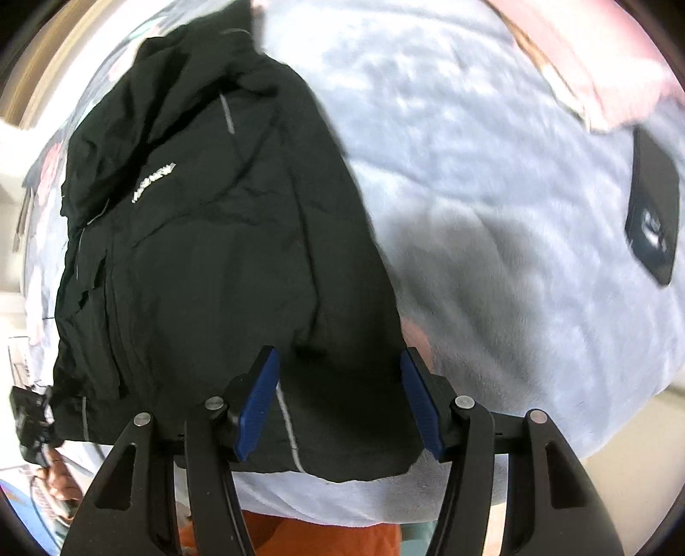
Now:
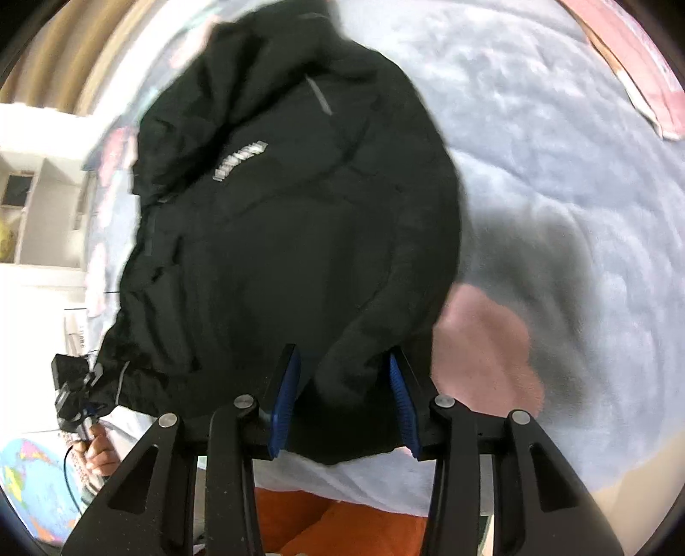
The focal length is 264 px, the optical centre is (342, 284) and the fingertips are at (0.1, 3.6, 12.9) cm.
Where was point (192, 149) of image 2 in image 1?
[111, 171]
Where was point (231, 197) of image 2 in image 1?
[141, 219]
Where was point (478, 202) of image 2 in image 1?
[370, 210]
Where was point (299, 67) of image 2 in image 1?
[211, 84]
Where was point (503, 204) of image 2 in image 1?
[396, 210]
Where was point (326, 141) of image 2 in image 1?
[225, 160]
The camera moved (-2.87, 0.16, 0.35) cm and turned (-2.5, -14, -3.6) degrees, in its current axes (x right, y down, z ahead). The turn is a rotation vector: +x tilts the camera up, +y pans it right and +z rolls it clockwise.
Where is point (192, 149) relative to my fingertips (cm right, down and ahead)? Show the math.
Match in image 1: (111, 171)
Lens distortion: too large to triangulate
Depth ≈ 22.6 cm
Right of the camera ≈ -16.4 cm
Down from the camera ≈ -14.7 cm
From the fingertips = (right, down, depth) − fingertips = (-16.4, -14.7, 22.6) − (0.1, 3.6, 12.9) = (-16.5, -18.3, 9.7) cm
Would closing now pinch that exact spot? no
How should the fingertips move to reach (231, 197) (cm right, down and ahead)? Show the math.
Match in image 1: (141, 219)
Lens distortion: too large to triangulate
Depth ≈ 21.8 cm
Right of the camera ≈ -10.3 cm
Down from the camera ≈ -8.0 cm
From the fingertips = (right, down, depth) − fingertips = (-10.3, -8.0, 21.8) − (0.1, 3.6, 12.9) = (-10.4, -11.6, 8.9) cm
Would closing now pinch that exact spot? no
